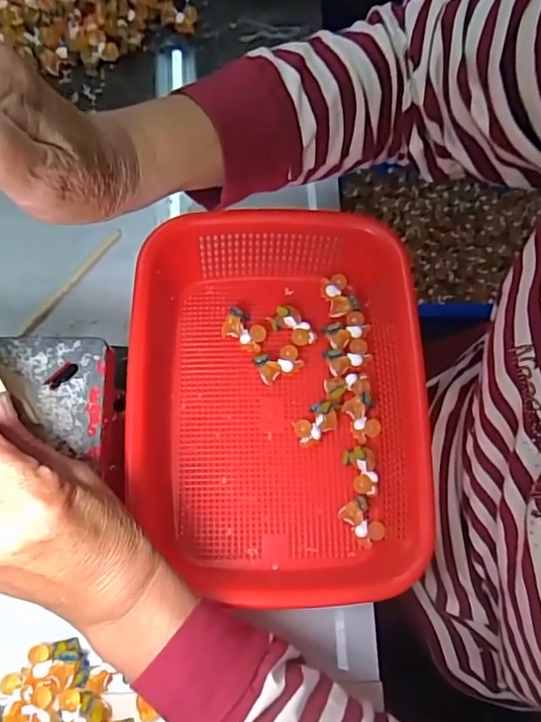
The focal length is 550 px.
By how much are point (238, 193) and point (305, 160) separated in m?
0.043

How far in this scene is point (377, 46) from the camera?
326mm

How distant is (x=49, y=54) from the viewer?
48.6 centimetres

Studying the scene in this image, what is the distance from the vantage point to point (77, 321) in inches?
16.28

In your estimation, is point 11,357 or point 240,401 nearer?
point 11,357

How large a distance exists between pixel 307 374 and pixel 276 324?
4.3cm

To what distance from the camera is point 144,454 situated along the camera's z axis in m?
0.371

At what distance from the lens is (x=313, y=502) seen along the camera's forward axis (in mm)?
371

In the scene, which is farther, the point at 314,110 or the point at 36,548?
the point at 314,110

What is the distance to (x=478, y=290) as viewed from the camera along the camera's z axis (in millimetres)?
984

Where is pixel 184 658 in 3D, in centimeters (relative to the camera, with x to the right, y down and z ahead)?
(-3.9, 13.6, 23.7)

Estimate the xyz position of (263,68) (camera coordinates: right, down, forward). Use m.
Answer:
(-0.004, -0.151, 0.309)

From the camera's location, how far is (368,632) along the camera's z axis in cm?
35.8

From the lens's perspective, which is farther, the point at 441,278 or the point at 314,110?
the point at 441,278

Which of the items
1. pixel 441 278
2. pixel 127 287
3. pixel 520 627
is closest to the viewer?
pixel 520 627

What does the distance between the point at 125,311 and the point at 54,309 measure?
5.2 cm

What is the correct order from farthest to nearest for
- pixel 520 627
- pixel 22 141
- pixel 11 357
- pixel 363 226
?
pixel 363 226, pixel 11 357, pixel 520 627, pixel 22 141

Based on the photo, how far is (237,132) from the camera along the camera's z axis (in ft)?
1.014

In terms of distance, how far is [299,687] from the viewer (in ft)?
0.815

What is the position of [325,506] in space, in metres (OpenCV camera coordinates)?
(0.038, 0.101, 0.370)

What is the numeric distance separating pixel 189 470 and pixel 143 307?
0.380 feet

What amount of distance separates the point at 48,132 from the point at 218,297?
0.222m

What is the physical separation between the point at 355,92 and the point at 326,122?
0.95 inches
